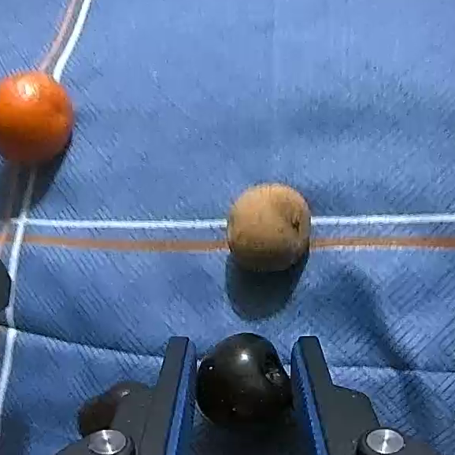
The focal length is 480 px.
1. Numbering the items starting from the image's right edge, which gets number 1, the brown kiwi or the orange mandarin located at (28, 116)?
the brown kiwi
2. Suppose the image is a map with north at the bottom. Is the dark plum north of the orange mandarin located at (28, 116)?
yes
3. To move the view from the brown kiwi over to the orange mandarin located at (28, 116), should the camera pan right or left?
left
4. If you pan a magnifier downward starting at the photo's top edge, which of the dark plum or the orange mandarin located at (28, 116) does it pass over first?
the orange mandarin
